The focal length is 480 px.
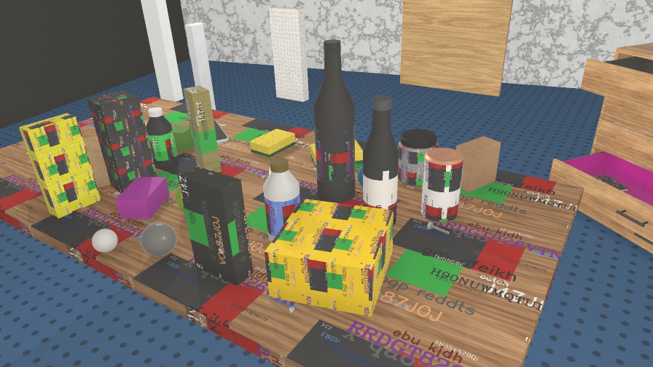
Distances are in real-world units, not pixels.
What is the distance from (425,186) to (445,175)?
4.7 cm

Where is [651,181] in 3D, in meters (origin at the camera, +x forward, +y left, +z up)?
(1.921, -1.310, 0.007)

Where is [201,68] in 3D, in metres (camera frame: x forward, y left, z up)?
(2.389, 0.627, 0.576)

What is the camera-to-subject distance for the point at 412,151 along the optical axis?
93.7cm

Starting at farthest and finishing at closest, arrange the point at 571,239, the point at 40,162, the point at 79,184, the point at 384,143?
the point at 571,239
the point at 79,184
the point at 40,162
the point at 384,143

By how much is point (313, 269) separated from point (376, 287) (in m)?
0.093

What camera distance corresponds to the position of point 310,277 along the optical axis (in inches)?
25.64

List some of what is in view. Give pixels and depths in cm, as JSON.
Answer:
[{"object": "sponge", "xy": [272, 143], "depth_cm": 113.1}, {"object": "block", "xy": [143, 197], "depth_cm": 89.0}, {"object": "box", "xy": [122, 137], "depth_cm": 93.5}]

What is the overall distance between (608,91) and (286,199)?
1519 mm

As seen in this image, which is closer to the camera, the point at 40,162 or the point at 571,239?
the point at 40,162

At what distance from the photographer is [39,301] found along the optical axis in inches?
66.97

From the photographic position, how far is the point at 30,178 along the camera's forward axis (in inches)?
42.19

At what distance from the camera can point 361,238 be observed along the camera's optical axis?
674mm

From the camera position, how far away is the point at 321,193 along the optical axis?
933 millimetres

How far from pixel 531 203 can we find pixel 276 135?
1.974 ft

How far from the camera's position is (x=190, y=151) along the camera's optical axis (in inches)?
46.40

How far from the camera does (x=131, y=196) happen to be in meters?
0.894

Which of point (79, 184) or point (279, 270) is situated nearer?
point (279, 270)
